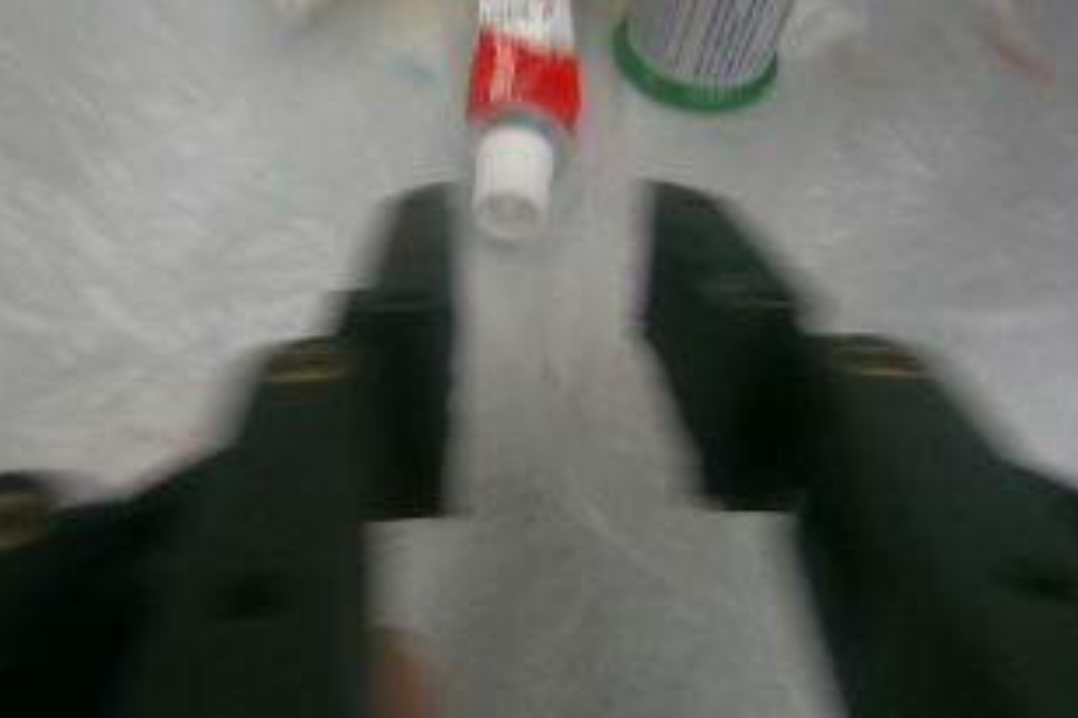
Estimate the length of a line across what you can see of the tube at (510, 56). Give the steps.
Real size ≈ 2.3 cm
Opposite edges: (473, 54), (574, 61)
Apparent size = √((574 − 473)² + (61 − 54)²) = 101 px
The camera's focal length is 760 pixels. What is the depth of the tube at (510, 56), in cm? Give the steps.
Distance from the camera = focal length × real size / apparent size = 760 × 2.3 / 101 = 17.3 cm
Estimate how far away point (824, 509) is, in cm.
7.1
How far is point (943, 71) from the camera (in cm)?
19.8
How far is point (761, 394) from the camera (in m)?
0.081
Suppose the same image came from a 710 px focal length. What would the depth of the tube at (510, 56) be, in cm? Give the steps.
Distance from the camera = focal length × real size / apparent size = 710 × 2.3 / 101 = 16.2 cm
